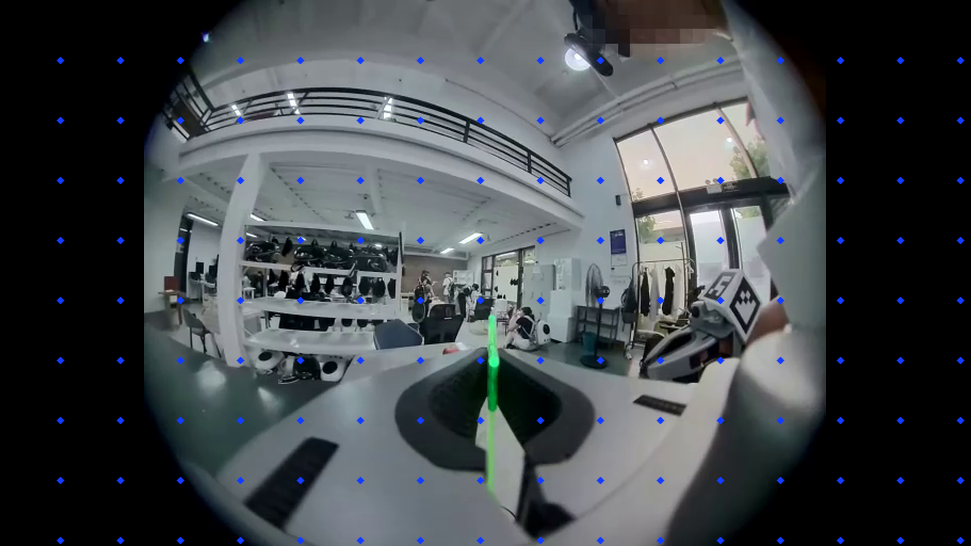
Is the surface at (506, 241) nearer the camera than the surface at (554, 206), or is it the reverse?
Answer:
The surface at (554, 206)
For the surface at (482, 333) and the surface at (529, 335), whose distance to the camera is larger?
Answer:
The surface at (482, 333)
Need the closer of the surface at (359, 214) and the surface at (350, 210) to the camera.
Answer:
The surface at (359, 214)
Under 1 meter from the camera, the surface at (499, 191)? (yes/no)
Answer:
No
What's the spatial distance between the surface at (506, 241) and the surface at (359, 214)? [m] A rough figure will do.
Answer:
About 4.0 meters
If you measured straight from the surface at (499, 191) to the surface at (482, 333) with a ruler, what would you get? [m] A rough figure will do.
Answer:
About 3.4 meters
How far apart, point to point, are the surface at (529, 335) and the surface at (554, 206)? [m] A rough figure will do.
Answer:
About 2.3 meters
